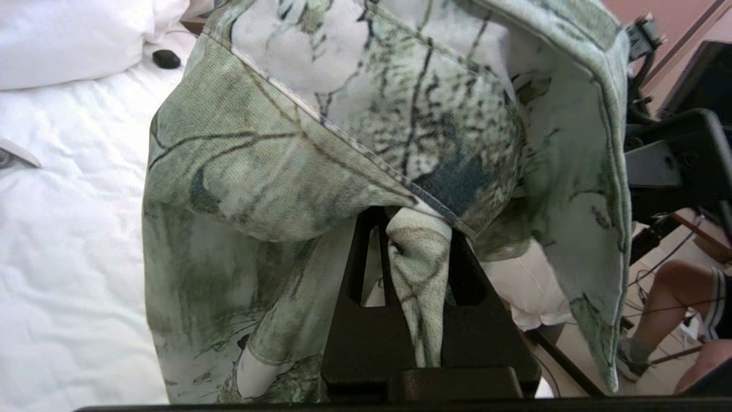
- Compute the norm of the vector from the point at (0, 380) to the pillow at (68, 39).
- Roughly 60.1 centimeters in a straight line.
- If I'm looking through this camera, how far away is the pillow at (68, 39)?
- 68.6 centimeters from the camera.
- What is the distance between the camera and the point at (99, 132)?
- 67.0 centimeters from the camera.
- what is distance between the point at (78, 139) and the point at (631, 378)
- 213.7 centimeters
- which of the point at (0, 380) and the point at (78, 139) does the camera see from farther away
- Probably the point at (78, 139).
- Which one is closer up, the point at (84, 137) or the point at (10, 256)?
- The point at (10, 256), it seems.
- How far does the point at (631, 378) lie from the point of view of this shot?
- Looks like 164.9 centimeters.
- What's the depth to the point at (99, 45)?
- Depth: 72.8 centimeters.
